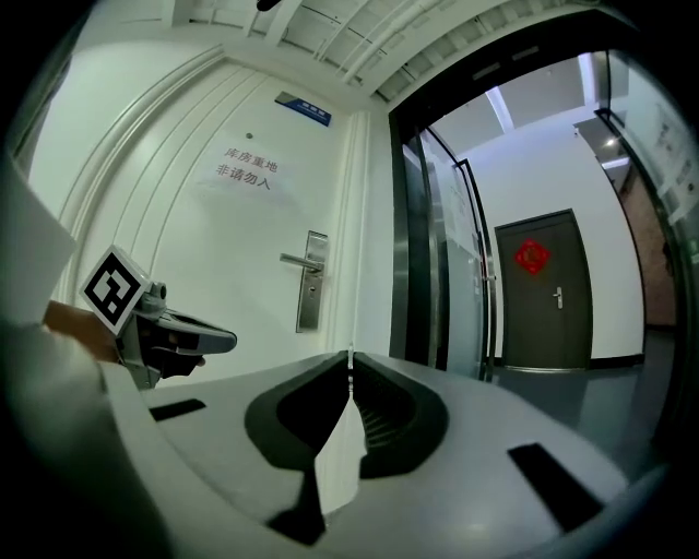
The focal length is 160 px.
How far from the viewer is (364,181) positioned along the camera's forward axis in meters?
0.658

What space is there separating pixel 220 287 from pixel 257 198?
29.3cm

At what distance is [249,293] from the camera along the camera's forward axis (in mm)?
417

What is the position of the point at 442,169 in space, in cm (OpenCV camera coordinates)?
(60.8, -70.3, 91.4)

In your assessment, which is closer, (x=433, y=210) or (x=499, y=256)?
(x=433, y=210)

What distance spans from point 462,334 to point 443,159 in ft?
3.987

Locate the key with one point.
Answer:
[351,357]

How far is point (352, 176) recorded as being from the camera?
0.638 metres

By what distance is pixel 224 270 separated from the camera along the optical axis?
383mm

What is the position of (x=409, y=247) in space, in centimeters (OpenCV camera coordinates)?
(24.2, -11.6, 67.5)

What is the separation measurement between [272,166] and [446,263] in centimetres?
78.9

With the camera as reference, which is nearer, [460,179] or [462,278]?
[462,278]

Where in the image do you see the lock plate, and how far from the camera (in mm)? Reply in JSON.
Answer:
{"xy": [314, 285], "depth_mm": 521}

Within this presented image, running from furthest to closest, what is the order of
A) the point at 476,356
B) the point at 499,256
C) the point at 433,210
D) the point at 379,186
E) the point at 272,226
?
the point at 499,256, the point at 476,356, the point at 379,186, the point at 433,210, the point at 272,226

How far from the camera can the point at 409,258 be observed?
26.05 inches

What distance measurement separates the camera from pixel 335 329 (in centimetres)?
51.6

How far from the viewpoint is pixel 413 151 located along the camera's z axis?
0.884 metres

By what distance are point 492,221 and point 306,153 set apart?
3.316 metres

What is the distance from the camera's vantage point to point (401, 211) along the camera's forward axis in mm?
737
